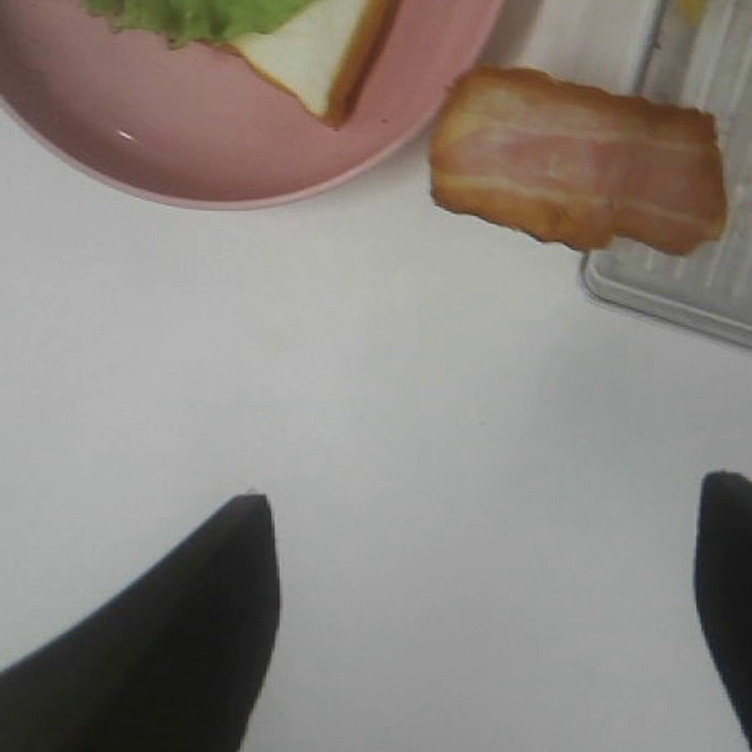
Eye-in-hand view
**Is it accurate to tell a viewer of this photo that the orange crust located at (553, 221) sits on the right side of the lettuce leaf?**
Yes

**Which of the orange crust or the lettuce leaf sits with a smaller gap to the image's lower border?**
The orange crust

**Should a centred tool travel towards or away from the right side of the frame to grab the orange crust?**
Towards

**Which way should the lettuce leaf slide to get farther from the centre of the photo, right or left?**
Left

